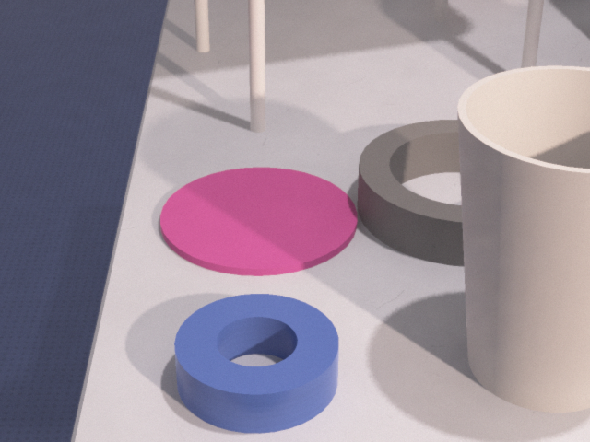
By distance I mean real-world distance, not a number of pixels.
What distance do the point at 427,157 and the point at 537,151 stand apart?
0.142m

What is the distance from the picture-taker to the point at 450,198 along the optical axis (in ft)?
1.880

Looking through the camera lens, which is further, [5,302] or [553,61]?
[5,302]

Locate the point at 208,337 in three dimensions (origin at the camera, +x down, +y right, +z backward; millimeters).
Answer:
(46, -34, -442)

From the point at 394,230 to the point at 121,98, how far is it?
2.084 m

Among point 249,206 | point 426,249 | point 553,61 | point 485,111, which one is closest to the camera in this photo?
point 485,111

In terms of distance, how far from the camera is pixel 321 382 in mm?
424

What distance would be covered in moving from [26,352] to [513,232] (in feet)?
4.795

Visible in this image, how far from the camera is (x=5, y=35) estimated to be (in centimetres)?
286.2

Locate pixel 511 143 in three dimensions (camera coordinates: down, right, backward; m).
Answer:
(-0.031, 0.086, -0.443)

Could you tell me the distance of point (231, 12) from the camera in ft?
2.615

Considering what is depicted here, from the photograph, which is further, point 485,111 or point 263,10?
point 263,10

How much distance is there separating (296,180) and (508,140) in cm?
16.2

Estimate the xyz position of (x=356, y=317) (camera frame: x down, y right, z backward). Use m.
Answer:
(0.042, 0.027, -0.485)

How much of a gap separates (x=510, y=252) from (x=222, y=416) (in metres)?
0.123

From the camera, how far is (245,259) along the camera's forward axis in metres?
0.517

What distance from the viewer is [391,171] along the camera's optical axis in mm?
567

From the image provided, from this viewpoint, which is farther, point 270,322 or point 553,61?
point 553,61

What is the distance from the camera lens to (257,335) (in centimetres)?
45.8

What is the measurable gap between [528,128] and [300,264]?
12.8cm

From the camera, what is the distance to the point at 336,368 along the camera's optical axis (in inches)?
17.23

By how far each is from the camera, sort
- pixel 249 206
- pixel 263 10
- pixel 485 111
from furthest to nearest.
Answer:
1. pixel 263 10
2. pixel 249 206
3. pixel 485 111

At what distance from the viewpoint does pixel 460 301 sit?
0.496 meters
